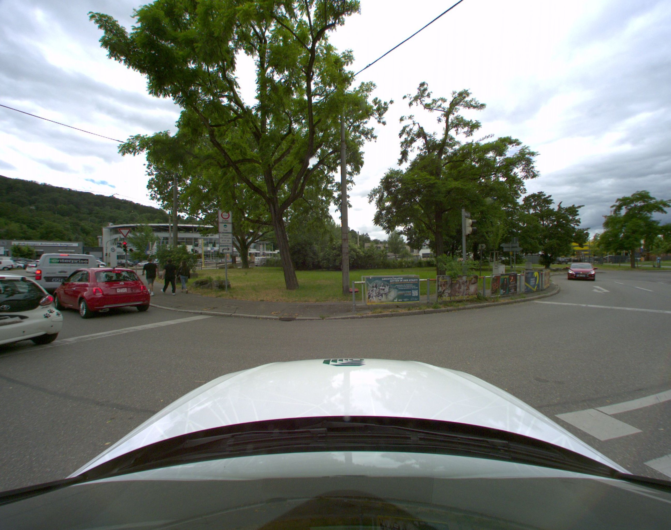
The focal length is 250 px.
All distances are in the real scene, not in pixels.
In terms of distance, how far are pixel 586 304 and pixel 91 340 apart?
572 inches

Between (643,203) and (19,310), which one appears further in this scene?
(643,203)

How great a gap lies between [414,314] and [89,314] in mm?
9704

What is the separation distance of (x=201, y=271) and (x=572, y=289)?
30.3 meters

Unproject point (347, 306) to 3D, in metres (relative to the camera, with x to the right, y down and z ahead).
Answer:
(0.27, 1.51, 8.94)

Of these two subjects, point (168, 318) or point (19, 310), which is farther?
point (168, 318)

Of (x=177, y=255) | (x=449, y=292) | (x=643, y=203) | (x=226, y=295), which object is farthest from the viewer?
(x=643, y=203)

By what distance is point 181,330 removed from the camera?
6366 millimetres

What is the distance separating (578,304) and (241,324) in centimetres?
1137

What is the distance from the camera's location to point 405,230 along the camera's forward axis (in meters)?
31.7

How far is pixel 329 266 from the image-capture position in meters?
30.0

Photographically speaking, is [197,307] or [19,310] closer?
[19,310]

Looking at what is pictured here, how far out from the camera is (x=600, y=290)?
13359 millimetres

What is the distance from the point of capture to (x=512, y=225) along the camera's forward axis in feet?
94.6

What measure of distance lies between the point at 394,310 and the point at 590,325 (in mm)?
4692

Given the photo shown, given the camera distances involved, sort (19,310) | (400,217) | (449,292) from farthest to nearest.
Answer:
(400,217) → (449,292) → (19,310)

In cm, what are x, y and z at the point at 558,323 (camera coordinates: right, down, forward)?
(544, 148, 628)

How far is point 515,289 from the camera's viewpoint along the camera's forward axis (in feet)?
40.7

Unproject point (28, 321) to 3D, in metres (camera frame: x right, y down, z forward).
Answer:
(-5.71, 1.05, 4.60)

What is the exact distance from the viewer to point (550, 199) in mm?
38662

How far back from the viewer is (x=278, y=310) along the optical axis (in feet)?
28.8

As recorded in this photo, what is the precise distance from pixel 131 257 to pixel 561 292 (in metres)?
93.3

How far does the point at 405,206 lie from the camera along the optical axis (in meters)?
14.1
